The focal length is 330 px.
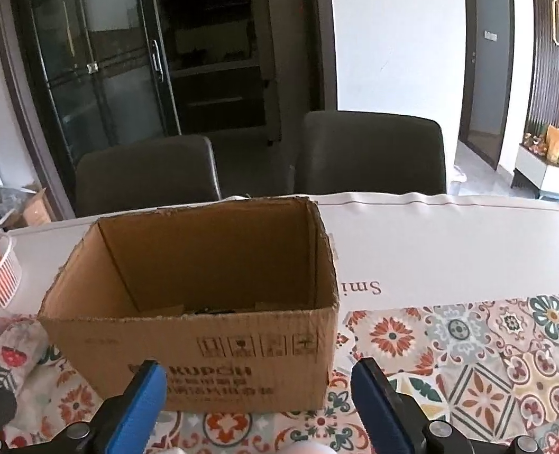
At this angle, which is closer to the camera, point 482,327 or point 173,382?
point 173,382

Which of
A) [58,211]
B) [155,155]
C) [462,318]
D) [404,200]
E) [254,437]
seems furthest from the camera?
[58,211]

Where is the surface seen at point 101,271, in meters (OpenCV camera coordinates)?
(-0.188, 0.043, 0.308)

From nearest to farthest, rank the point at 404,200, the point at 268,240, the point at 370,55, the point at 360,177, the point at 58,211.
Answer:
1. the point at 268,240
2. the point at 404,200
3. the point at 360,177
4. the point at 370,55
5. the point at 58,211

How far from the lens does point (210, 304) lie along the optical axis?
0.376m

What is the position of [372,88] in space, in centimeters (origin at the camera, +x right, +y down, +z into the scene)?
(39.1, -59.5, 125.6)

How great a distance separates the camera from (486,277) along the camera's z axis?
16.16 inches

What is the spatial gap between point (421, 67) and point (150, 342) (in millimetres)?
1438

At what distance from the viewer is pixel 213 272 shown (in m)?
0.349

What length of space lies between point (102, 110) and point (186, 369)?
1568mm

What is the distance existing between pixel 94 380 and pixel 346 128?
2.342 ft

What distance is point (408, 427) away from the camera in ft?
0.205

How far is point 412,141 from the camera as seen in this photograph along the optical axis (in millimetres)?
732

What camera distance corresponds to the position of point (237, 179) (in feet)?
7.506

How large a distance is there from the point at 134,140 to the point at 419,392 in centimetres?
158.9

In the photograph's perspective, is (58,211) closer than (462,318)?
No

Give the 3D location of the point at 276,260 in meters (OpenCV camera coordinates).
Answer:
(-0.003, 0.035, 0.341)

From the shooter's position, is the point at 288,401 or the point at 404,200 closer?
the point at 288,401

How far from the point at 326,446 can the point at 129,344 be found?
0.586 feet

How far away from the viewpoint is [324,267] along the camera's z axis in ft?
0.813

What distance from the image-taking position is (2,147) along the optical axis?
128.5 centimetres

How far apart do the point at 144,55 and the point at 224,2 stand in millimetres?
2026

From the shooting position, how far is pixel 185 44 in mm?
2882
